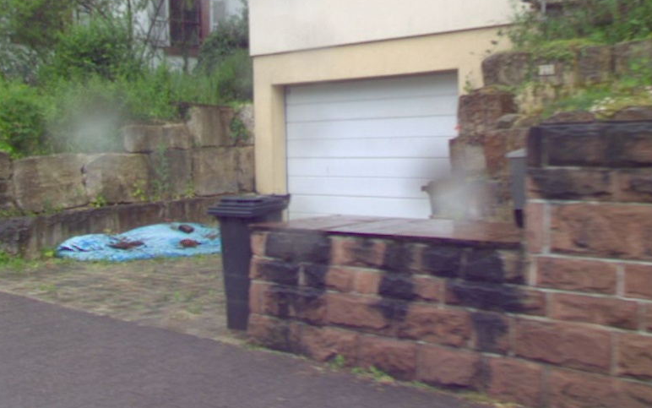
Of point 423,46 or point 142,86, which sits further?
point 142,86

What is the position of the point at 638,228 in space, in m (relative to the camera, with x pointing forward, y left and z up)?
(3.99, -1.45, -0.10)

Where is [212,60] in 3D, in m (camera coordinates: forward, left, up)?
(16.24, 2.22, 2.73)

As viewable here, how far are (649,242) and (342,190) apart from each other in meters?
8.07

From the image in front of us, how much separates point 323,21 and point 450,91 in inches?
82.9

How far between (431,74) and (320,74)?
1.67 metres

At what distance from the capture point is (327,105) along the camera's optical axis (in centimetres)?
1198

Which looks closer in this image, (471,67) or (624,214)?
(624,214)

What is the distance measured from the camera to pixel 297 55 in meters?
11.9

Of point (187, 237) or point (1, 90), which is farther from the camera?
point (1, 90)

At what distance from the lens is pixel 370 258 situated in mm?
11549

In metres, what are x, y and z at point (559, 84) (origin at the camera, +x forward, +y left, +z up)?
(7.47, -2.07, 1.04)

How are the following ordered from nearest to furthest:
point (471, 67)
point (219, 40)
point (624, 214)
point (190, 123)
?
point (624, 214)
point (471, 67)
point (190, 123)
point (219, 40)

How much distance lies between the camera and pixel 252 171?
12.5 m

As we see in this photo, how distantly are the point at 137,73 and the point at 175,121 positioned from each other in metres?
1.82

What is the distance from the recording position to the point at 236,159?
12.5m

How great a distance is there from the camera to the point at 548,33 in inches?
319

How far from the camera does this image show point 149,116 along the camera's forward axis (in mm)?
11992

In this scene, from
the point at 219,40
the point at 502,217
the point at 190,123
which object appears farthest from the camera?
the point at 219,40

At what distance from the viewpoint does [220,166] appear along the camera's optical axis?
12282mm

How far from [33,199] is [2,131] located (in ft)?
3.11

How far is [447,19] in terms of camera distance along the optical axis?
33.5 ft

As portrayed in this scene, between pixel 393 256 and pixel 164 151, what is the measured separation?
3.33 m
